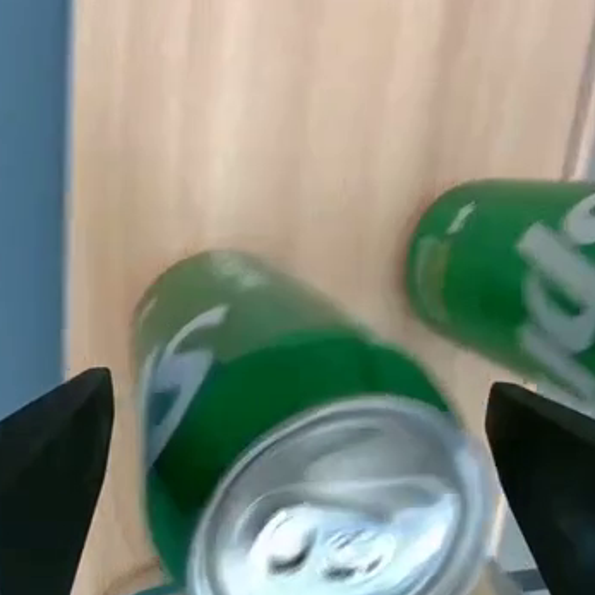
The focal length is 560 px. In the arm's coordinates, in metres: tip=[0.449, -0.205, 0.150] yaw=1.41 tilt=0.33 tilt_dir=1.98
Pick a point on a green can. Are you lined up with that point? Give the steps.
Green can: at (300, 453)
Going straight down, the gripper lands at: (306, 403)
Error right in the image ≈ -0.005 m
Error up in the image ≈ -0.004 m
Image right, in the arm's axes = (cos(yaw), sin(yaw)) = (cos(1.41), sin(1.41)) = (0.160, 0.987)
Image up, in the arm's axes = (-sin(yaw), cos(yaw)) = (-0.987, 0.160)
Move = error right × image right + error up × image up = -0.005 × (0.160, 0.987) + (-0.004) × (-0.987, 0.160) = (0.003, -0.006) m
New position = tip + move = (0.449, -0.205) + (0.003, -0.006) = (0.452, -0.211) m
Distance to move = √(0.003² + (-0.006)²) = 0.007 m
Lined up (within 0.02 m)? 0.007 < 0.02, so yes
